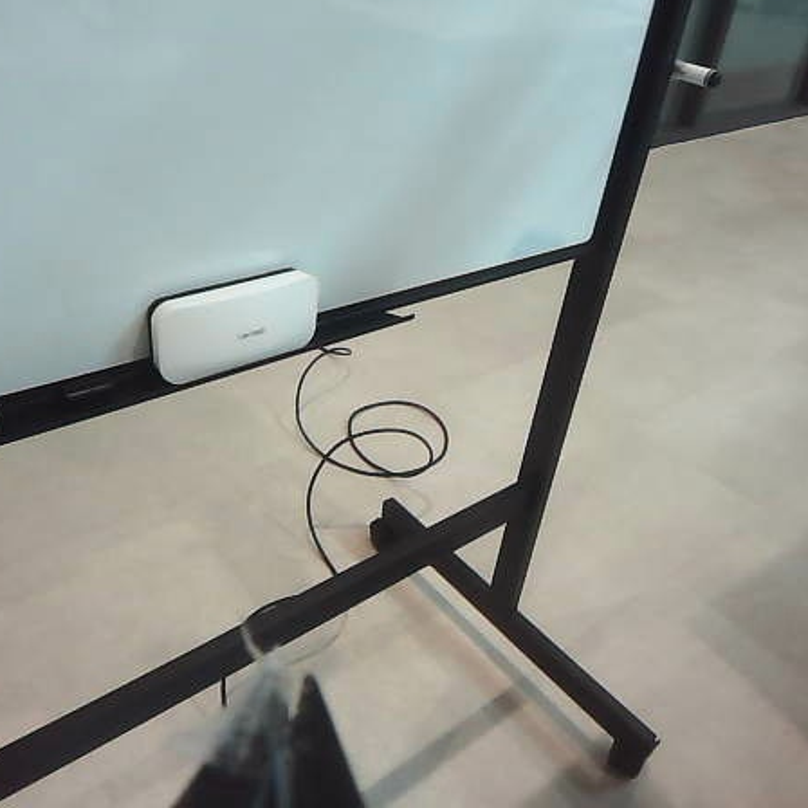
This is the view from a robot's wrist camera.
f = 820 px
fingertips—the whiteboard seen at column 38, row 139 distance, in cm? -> 44.1 centimeters
